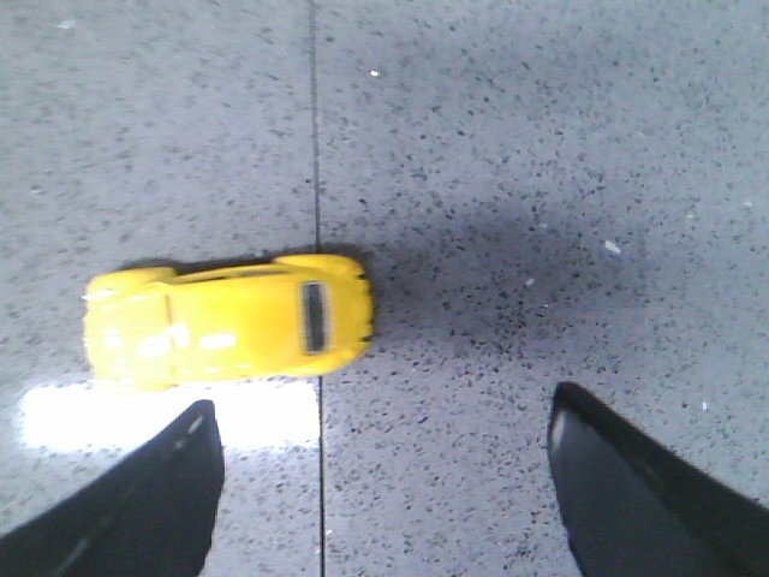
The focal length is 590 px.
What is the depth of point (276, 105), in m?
0.23
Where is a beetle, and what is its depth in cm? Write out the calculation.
Pixel: (228, 317)
Edge pixels: (83, 335), (372, 307)
Span in pixels = sqrt((372 - 83)**2 + (335 - 307)**2) = 290 px
Physical span ~ 10.2 cm
Distance from the camera = focal length * physical span / span in pixels = 590 * 10.2 / 290 = 20.8 cm
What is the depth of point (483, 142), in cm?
24.1
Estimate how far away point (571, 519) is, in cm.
10.5
